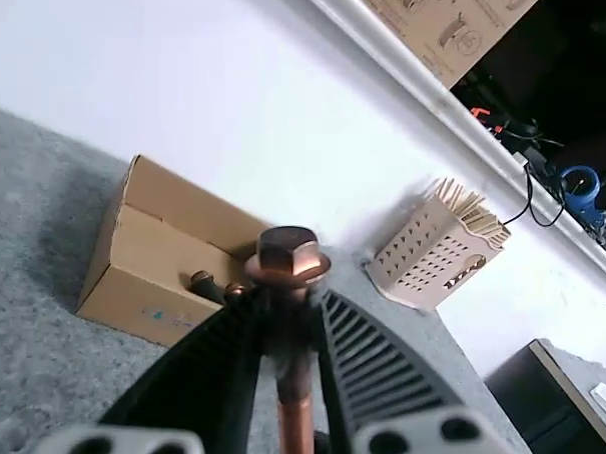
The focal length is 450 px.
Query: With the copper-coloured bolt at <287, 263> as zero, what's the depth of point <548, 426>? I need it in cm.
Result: 113.2 cm.
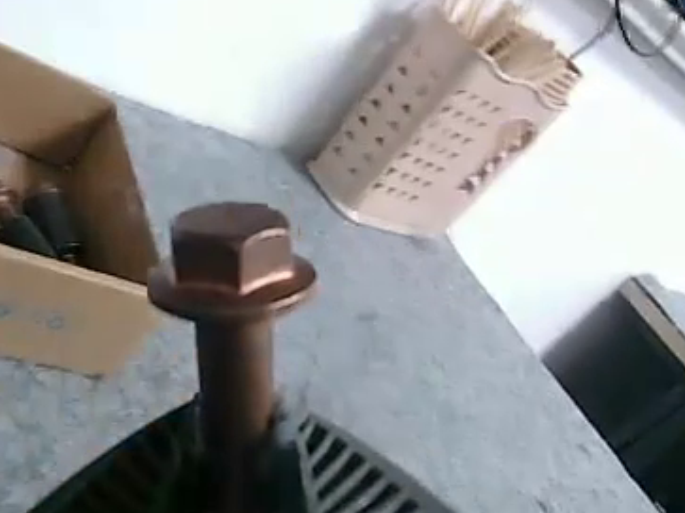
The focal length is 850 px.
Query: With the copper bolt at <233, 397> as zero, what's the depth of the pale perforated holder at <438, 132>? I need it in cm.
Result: 56.5 cm.
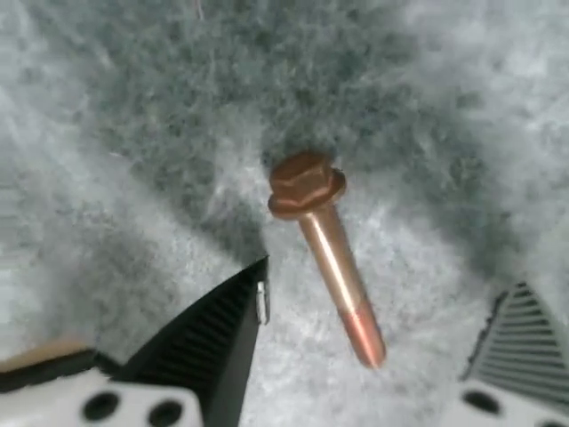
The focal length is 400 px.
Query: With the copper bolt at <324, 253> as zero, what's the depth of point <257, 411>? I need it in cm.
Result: 4.0 cm.
